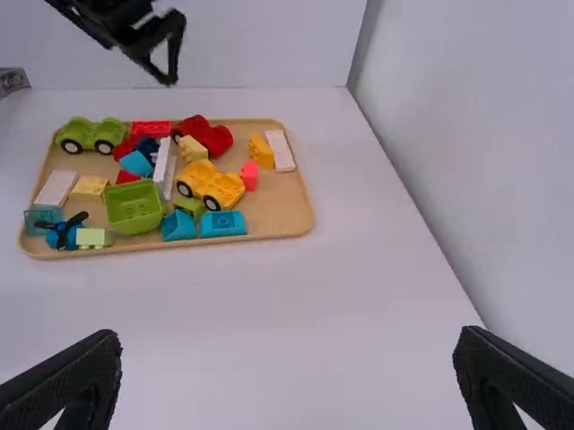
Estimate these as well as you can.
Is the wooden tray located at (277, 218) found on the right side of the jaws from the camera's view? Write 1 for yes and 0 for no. 0
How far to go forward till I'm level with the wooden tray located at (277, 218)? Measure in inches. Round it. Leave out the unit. 15
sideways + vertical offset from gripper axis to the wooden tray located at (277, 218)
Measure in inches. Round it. left: 1 and down: 6
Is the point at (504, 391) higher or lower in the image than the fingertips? lower
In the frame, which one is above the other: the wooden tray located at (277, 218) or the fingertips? the wooden tray located at (277, 218)
